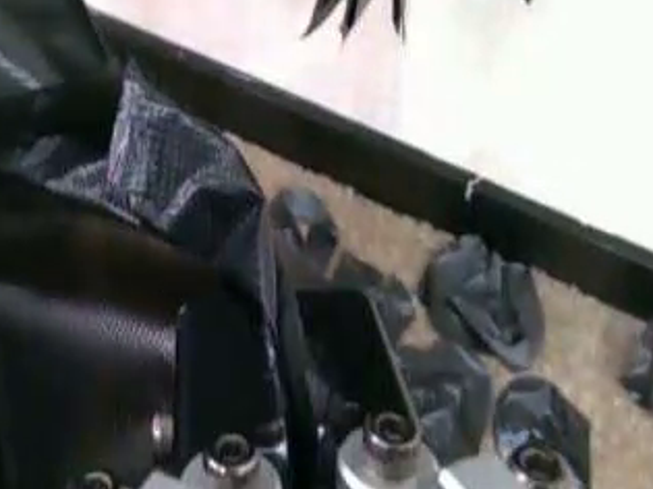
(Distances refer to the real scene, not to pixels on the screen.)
Measured point to point, pixel (625, 266) and pixel (571, 106) are 122 millimetres apart.
Between pixel (527, 365) and pixel (608, 69), the one more in the foreground is pixel (608, 69).
Along the camera's viewing axis, pixel (262, 123) is 546 millimetres out.
